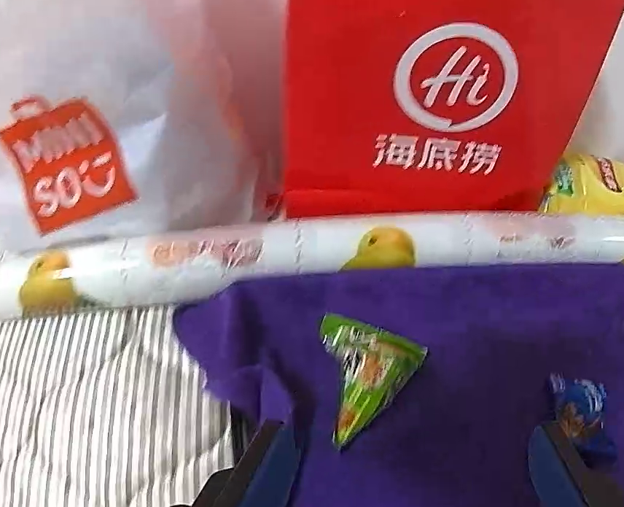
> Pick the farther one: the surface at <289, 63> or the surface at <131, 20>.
the surface at <289, 63>
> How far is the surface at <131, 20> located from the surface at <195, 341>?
209 mm
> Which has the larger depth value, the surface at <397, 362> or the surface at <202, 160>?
the surface at <202, 160>
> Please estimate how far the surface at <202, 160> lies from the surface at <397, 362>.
188 mm
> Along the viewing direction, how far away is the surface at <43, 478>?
236 mm
